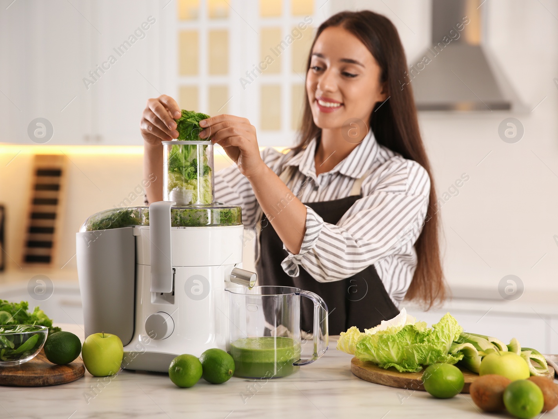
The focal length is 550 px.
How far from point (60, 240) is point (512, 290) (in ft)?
7.99

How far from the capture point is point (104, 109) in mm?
2728

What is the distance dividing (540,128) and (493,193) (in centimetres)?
35

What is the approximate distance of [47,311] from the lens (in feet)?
8.92

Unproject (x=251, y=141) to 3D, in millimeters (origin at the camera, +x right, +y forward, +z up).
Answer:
(-53, 1082, 132)

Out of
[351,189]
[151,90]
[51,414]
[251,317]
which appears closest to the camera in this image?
[51,414]

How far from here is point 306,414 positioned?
2.43ft

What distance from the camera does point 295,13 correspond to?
8.28ft

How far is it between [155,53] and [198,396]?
2.17 metres

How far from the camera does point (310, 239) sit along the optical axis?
3.81 ft

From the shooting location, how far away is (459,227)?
2626mm

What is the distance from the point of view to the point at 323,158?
1.63 meters

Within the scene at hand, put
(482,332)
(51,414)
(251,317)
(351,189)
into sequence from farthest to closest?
1. (482,332)
2. (351,189)
3. (251,317)
4. (51,414)

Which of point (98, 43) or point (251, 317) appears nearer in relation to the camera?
point (251, 317)

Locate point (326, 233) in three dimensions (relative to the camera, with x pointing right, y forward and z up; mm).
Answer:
(102, 1190, -51)

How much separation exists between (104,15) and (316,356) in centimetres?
234

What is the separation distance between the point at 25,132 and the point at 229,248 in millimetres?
2315

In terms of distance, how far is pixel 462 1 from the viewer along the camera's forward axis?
2.49 metres

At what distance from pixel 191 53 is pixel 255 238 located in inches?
53.4

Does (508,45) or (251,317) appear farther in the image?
(508,45)

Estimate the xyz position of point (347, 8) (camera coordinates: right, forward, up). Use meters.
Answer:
(0.32, 2.60, 0.94)

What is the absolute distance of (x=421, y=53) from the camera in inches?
100

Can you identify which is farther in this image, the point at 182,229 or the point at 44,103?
the point at 44,103
